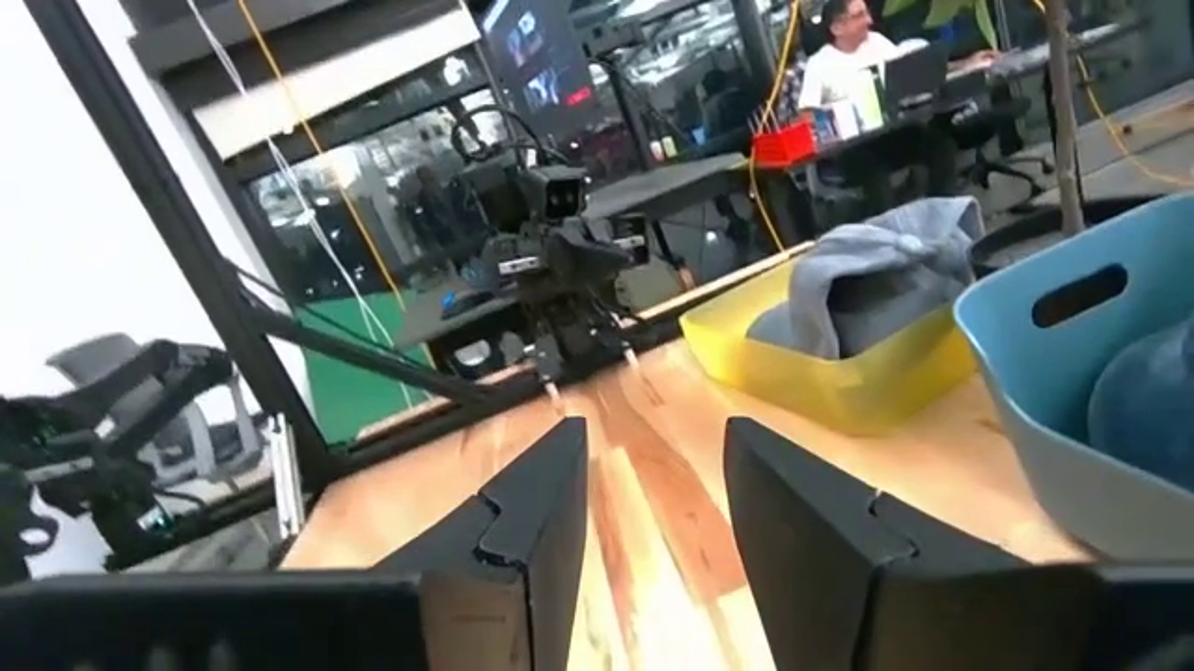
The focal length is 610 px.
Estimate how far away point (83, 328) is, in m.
2.552
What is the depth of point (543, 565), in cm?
6.7
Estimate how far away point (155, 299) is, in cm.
281.6
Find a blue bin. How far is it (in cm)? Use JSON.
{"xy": [1112, 504], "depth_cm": 24.0}
